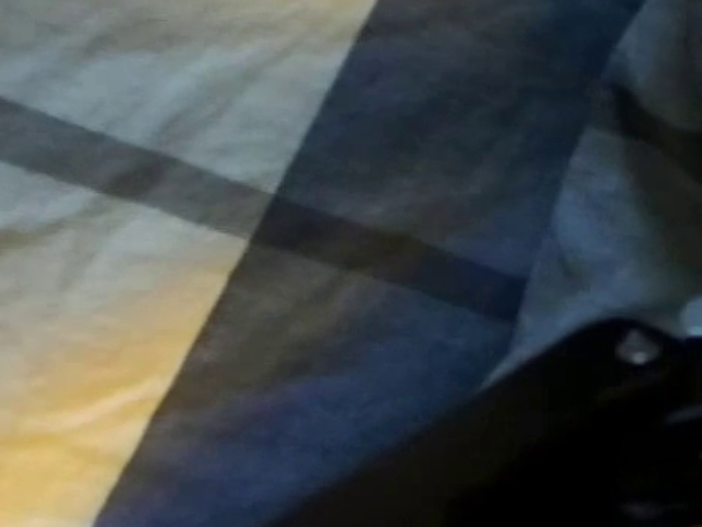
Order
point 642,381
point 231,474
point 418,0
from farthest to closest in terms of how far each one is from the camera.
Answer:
point 231,474 → point 418,0 → point 642,381

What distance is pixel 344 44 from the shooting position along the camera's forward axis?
183 millimetres

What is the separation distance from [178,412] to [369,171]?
0.170ft

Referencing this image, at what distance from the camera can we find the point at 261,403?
0.205 m

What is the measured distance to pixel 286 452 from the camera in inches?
8.22

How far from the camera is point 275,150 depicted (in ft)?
0.615

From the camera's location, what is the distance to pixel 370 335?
205 millimetres

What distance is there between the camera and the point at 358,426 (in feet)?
0.691

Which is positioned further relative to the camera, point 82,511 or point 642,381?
point 82,511

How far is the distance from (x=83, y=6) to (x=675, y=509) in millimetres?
110

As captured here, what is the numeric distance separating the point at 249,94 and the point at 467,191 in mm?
42

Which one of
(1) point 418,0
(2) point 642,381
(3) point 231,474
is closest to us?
(2) point 642,381

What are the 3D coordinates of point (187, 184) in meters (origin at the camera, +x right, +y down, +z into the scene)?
(-0.025, -0.013, 0.186)

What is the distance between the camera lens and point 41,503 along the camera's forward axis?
0.202m

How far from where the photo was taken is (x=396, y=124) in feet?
0.624

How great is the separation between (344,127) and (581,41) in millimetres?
45

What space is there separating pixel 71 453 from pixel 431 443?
0.351 ft

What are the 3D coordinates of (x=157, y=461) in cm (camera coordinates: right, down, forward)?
(-3.1, 3.3, 20.4)

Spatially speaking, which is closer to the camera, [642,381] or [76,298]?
[642,381]

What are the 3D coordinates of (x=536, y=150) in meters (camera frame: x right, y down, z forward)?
(0.033, -0.020, 0.198)

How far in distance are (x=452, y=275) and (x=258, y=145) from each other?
0.043m

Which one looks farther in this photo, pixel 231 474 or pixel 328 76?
pixel 231 474

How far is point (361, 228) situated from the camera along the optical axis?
0.196 metres
